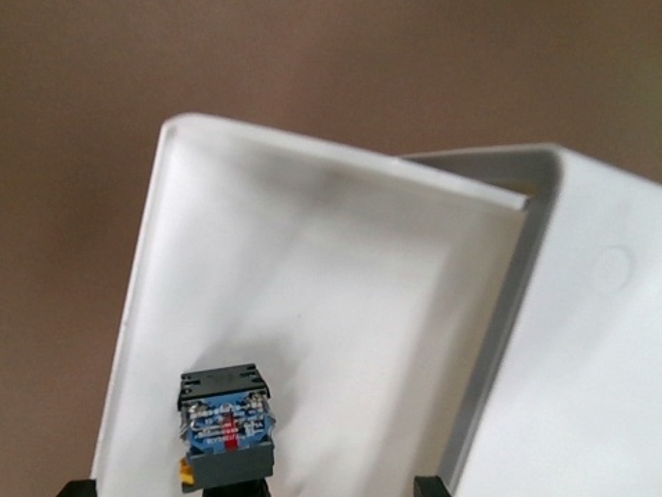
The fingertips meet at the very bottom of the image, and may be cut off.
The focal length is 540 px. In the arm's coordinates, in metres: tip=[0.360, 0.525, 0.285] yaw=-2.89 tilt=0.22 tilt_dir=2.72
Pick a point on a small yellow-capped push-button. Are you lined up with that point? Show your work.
Small yellow-capped push-button: at (226, 468)
Spot straight below the gripper: (242, 424)
Offset right in the image: about -0.007 m
Offset up in the image: about -0.016 m
Image right, in the arm's axes = (cos(yaw), sin(yaw)) = (cos(-2.89), sin(-2.89)) = (-0.969, -0.249)
Image up, in the arm's axes = (-sin(yaw), cos(yaw)) = (0.249, -0.969)
Move = offset right * image right + offset up * image up = -0.007 * (-0.969, -0.249) + (-0.016) * (0.249, -0.969) = (0.003, 0.017) m
New position = tip + move = (0.360, 0.525) + (0.003, 0.017) = (0.363, 0.542) m
Distance to move = sqrt(0.003^2 + 0.017^2) = 0.017 m
Lined up (within 0.02 m)? 0.017 < 0.02, so yes
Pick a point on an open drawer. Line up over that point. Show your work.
Open drawer: at (316, 291)
Spot straight below the gripper: (242, 424)
Offset right in the image: about 0.034 m
Offset up in the image: about 0.044 m
Image right, in the arm's axes = (cos(yaw), sin(yaw)) = (cos(-2.89), sin(-2.89)) = (-0.969, -0.249)
Image up, in the arm's axes = (-sin(yaw), cos(yaw)) = (0.249, -0.969)
Move = offset right * image right + offset up * image up = 0.034 * (-0.969, -0.249) + 0.044 * (0.249, -0.969) = (-0.022, -0.051) m
New position = tip + move = (0.360, 0.525) + (-0.022, -0.051) = (0.338, 0.474) m
Distance to move = sqrt((-0.022)^2 + (-0.051)^2) = 0.056 m
Lined up before the move (within 0.02 m)? 0.056 >= 0.02, so no
